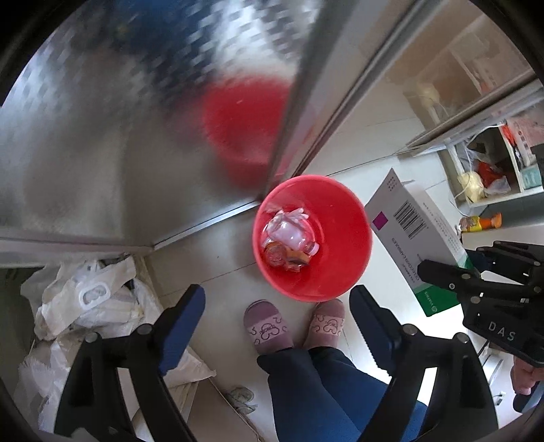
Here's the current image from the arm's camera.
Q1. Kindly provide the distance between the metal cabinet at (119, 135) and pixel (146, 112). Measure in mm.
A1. 24

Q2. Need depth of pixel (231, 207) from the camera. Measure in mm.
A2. 427

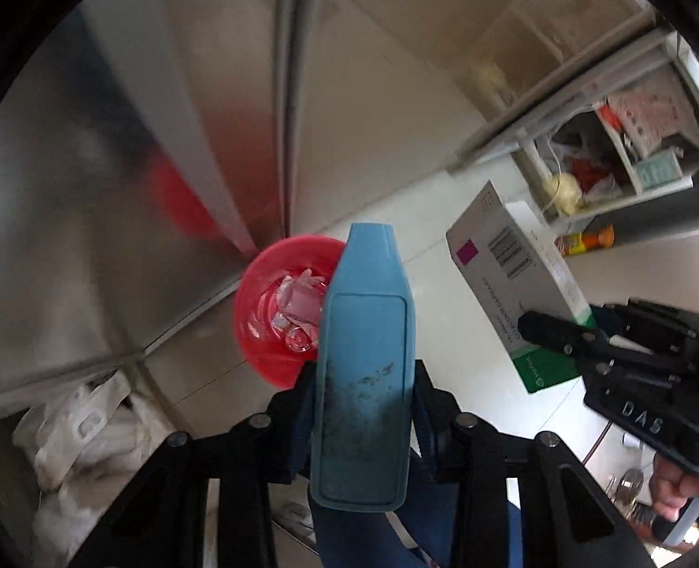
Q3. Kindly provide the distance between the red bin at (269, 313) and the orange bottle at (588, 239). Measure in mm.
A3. 923

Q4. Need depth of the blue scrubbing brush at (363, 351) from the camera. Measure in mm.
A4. 93

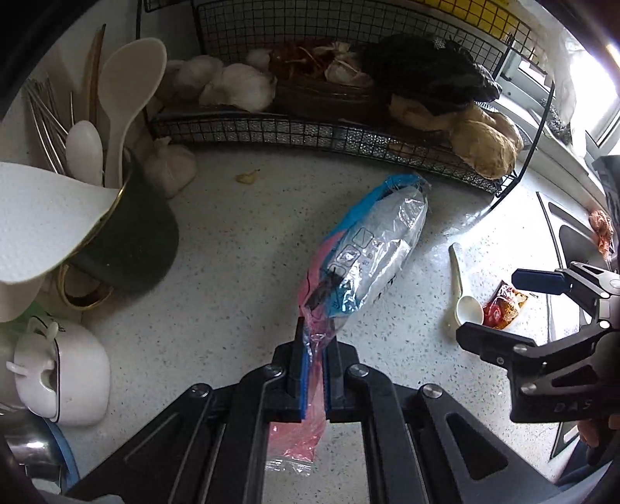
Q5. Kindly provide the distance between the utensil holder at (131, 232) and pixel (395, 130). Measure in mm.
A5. 224

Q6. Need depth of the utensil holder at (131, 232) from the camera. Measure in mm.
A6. 121

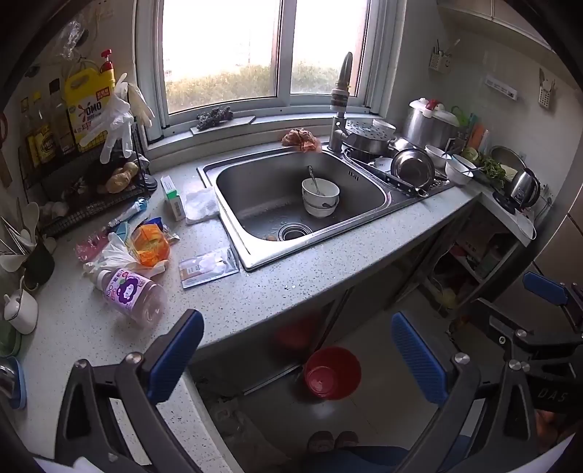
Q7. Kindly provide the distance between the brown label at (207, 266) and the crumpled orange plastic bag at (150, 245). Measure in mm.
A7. 104

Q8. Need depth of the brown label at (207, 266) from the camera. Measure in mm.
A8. 344

